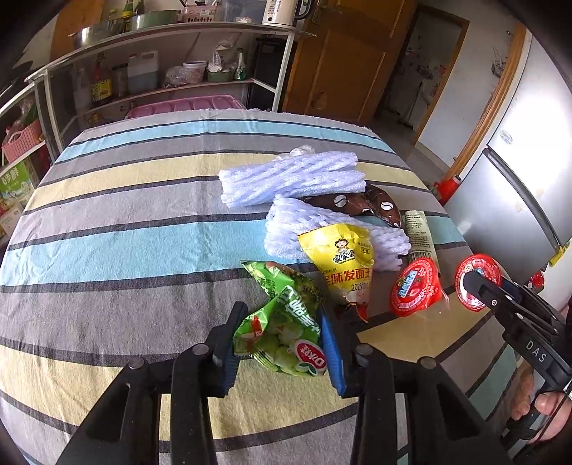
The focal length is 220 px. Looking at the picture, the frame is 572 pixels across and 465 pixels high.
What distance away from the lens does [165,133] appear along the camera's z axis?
0.778 ft

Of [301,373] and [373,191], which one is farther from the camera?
[373,191]

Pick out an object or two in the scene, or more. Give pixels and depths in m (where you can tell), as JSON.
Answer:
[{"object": "yellow packet", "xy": [343, 258], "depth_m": 0.130}, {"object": "crumpled green snack wrapper", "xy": [282, 328], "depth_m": 0.102}, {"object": "striped tablecloth", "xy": [125, 233], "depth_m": 0.140}, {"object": "red peel-off lid", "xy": [481, 266]}]

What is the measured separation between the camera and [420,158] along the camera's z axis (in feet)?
6.17

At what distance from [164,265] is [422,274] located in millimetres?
179

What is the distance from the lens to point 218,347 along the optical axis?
3.09 inches

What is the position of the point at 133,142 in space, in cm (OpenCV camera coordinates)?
(-19.9, -14.2, 21.5)

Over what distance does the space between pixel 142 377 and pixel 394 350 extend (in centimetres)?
15.1

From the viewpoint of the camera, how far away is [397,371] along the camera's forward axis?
0.07 meters

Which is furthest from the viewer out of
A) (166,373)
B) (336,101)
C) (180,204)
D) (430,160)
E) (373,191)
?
(430,160)

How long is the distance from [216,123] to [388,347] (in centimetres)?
33.4

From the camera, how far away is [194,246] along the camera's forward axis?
0.15 meters

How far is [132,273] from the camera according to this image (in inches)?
4.89

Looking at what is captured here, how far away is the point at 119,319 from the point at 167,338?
0.04 meters

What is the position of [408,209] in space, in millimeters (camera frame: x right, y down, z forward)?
(153, -49, 235)

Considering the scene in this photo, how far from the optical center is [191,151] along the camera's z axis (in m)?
0.22

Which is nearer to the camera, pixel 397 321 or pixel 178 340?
pixel 178 340

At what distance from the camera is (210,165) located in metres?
0.21
